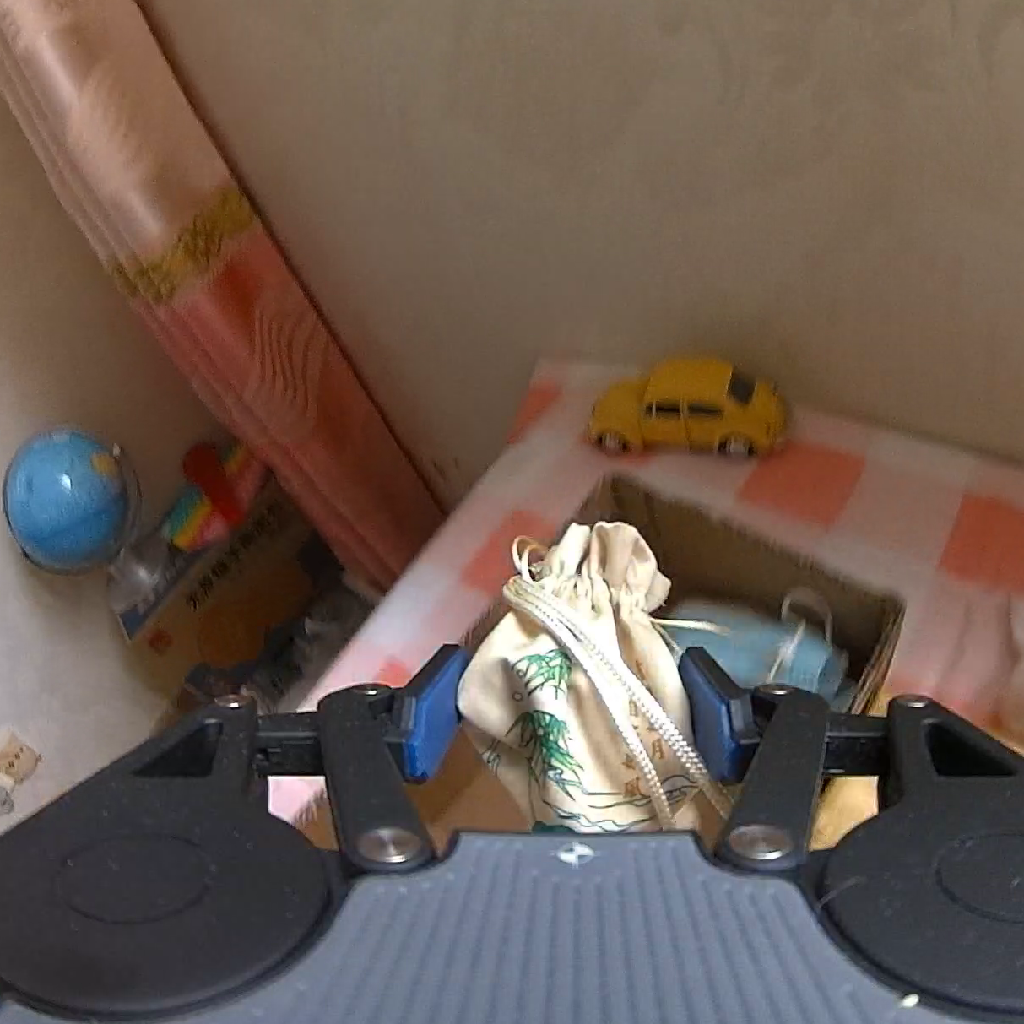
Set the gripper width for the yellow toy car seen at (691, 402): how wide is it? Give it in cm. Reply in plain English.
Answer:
Measured across, the yellow toy car seen at (691, 402) comes to 5.0 cm.
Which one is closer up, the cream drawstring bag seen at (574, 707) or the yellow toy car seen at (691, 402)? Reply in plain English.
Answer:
In the comparison between the cream drawstring bag seen at (574, 707) and the yellow toy car seen at (691, 402), the closer to the camera is the cream drawstring bag.
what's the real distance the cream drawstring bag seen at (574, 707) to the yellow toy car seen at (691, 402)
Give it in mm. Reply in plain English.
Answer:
The segment joining the cream drawstring bag seen at (574, 707) and the yellow toy car seen at (691, 402) has a length of 235 mm.
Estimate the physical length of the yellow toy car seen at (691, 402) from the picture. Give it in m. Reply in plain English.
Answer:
Measured along its longest side, the yellow toy car seen at (691, 402) is about 0.111 m.
